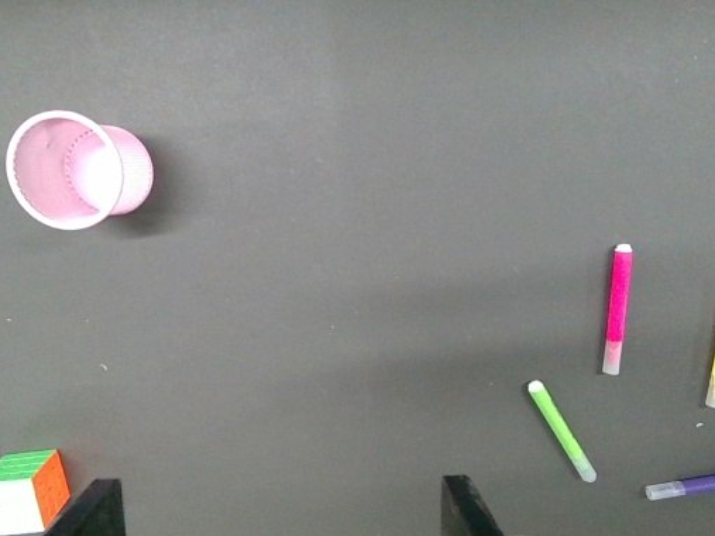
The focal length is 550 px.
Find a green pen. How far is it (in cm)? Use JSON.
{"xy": [538, 392], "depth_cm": 56.3}
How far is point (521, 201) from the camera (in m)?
0.521
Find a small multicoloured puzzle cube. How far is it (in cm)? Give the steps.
Position in the image: (21, 491)
Edge pixels: (11, 455), (31, 532)
Span in the image = √((31 - 11)² + (532 - 455)²) = 80 px
Physical span ≈ 8.5 cm
Depth = focal length × physical span / span in the image = 550 × 8.5 / 80 = 58.4 cm
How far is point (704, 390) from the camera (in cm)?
57.0
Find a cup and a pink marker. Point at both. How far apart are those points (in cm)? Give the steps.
Cup: at (78, 172), depth ≈ 50.6 cm
Pink marker: at (622, 257), depth ≈ 52.6 cm
Gap across the image ≈ 52.4 cm
Depth gap = 52.6 - 50.6 = 2.0 cm
Distance = √(gap across the image² + depth gap²) = √(52.4² + 2.0²) = 52.4 cm
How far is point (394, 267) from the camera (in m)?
0.537
